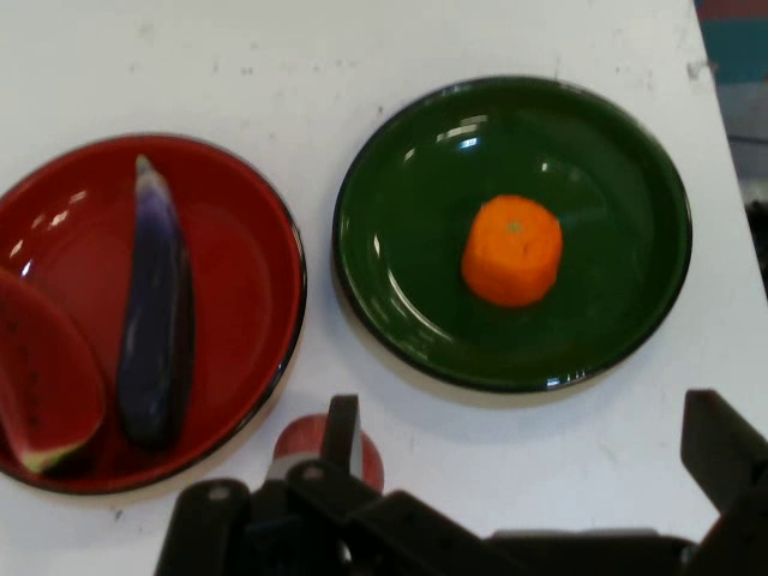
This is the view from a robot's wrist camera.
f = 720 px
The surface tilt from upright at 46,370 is 25°.
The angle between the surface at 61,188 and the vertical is 26°.
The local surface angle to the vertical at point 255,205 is 41°.
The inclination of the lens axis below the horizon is 66°.
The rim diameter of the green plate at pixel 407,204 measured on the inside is 219 mm.
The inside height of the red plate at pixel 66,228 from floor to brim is 34 mm.
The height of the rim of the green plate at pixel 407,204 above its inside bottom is 28 mm.
